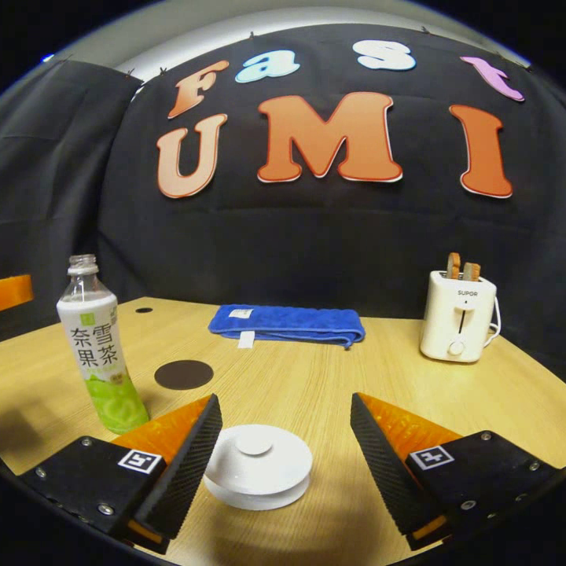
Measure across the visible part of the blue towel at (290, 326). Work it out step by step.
True size ≈ 37.2 cm
Edge pixels: (210, 322), (363, 330)
Size in pixels = √((363 − 210)² + (330 − 322)²) = 153 px
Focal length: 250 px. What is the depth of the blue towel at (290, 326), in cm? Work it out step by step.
Depth = focal length × true size / size in pixels = 250 × 37.2 / 153 = 60.8 cm
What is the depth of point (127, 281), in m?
0.91
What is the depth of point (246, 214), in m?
0.71
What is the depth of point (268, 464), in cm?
13.0
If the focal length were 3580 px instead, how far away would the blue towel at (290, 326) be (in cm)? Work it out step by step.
Depth = focal length × true size / size in pixels = 3580 × 37.2 / 153 = 870.4 cm
